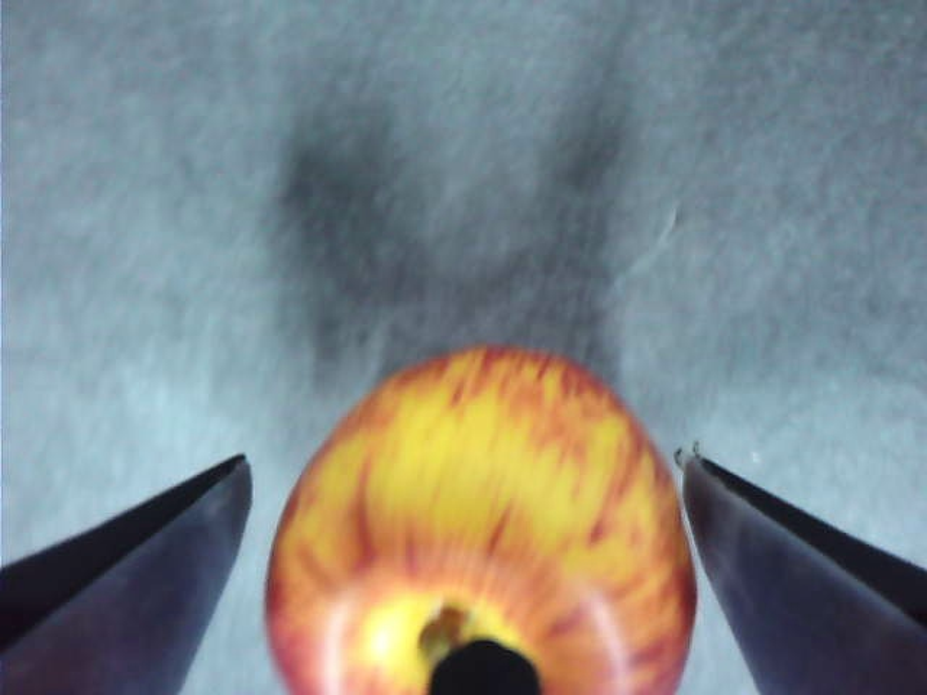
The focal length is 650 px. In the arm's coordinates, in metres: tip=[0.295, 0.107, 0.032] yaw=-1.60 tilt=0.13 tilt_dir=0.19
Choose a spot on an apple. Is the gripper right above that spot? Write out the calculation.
Apple: at (478, 521)
Going straight down, the gripper lands at: (474, 471)
Gap right in the image ≈ 0.002 m
Gap up in the image ≈ 0.010 m (measured in the arm's xy plane; from this camera angle, the point appears below the landing spot)
Image right, in the arm's axes = (cos(yaw), sin(yaw)) = (cos(-1.60), sin(-1.60)) = (-0.029, -1.000)
Image up, in the arm's axes = (-sin(yaw), cos(yaw)) = (1.000, -0.029)
Move = gap right × image right + gap up × image up = 0.002 × (-0.029, -1.000) + 0.010 × (1.000, -0.029) = (0.010, -0.002) m
New position = tip + move = (0.295, 0.107) + (0.010, -0.002) = (0.305, 0.105) m
Distance to move = √(0.010² + (-0.002)²) = 0.010 m
Lined up (within 0.02 m)? 0.010 < 0.02, so yes
